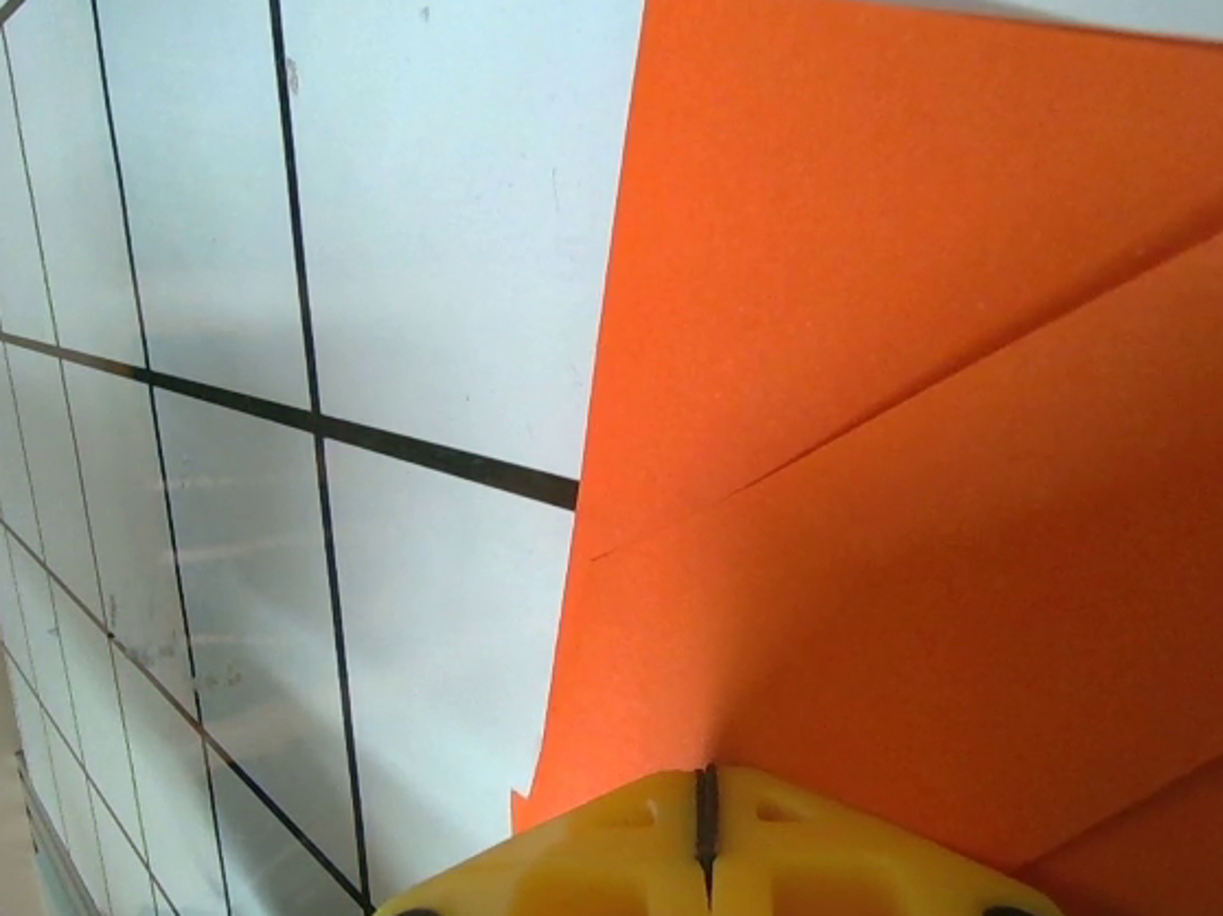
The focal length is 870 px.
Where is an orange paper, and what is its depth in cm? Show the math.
Pixel: (987, 509)
Edges: (941, 839), (1041, 28)
Span in pixels = √((1041 - 941)² + (839 - 28)²) = 817 px
True span ≈ 6.4 cm
Distance = focal length · true span / span in pixels = 870 · 6.4 / 817 = 6.8 cm
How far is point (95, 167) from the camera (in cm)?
22.0
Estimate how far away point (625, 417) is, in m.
0.093
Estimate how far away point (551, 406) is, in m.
0.104
